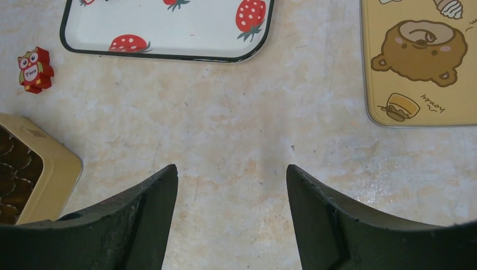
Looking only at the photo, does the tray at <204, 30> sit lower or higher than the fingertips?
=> higher
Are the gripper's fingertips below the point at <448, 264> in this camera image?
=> no
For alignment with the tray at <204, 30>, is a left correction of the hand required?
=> yes
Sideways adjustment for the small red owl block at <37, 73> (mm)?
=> left by 333 mm
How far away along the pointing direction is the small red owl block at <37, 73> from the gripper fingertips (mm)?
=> around 261 mm
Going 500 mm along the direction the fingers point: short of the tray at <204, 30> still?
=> no
